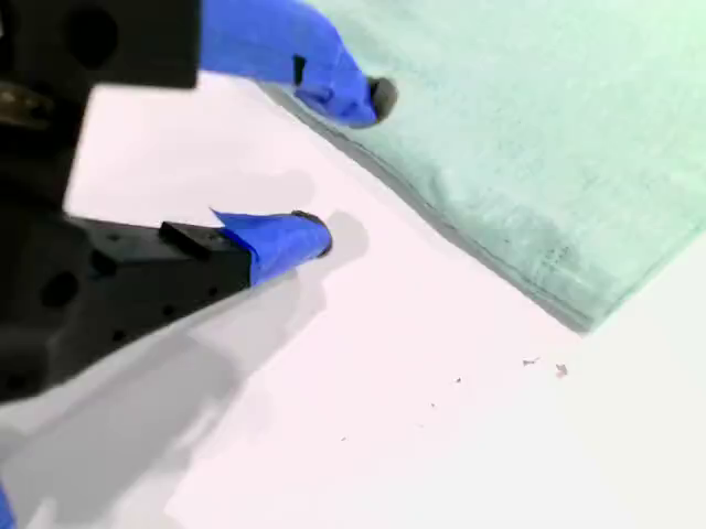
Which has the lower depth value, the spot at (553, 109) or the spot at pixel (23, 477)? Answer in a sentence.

The spot at pixel (23, 477) is closer.

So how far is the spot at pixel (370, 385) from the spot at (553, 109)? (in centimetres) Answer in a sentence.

The distance is about 12.2 centimetres.

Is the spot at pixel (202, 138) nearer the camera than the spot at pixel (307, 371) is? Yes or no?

no

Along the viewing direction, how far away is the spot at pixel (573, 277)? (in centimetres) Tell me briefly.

13.2 centimetres.

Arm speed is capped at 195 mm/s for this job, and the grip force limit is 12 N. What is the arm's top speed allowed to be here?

The arm speed is capped at 195 mm/s.

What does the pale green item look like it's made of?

Fabric

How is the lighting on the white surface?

Very bright, nearly overexposed

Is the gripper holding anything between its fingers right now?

No, there is nothing held between the gripper's fingers.

